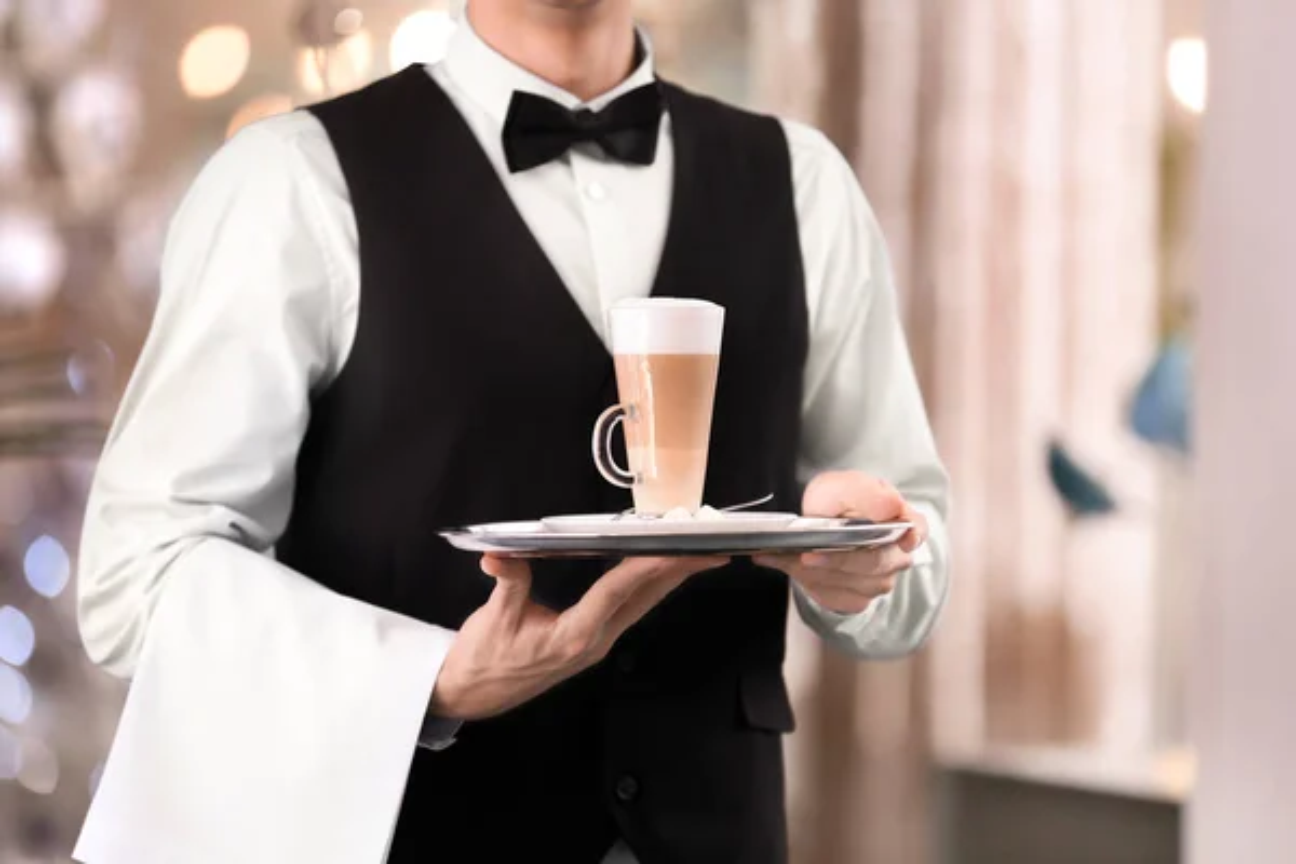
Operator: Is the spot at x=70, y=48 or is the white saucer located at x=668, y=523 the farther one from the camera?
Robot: I think the spot at x=70, y=48.
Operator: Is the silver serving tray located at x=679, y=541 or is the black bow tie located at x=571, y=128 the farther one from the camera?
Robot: I think the black bow tie.
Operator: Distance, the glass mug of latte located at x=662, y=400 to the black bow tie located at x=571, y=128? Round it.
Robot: I'd say 30cm.
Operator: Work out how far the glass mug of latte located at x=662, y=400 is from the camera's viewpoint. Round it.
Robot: That's 197cm.
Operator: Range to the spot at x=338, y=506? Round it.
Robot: The camera is 210cm from the spot at x=338, y=506.
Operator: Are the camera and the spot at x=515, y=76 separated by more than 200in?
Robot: No
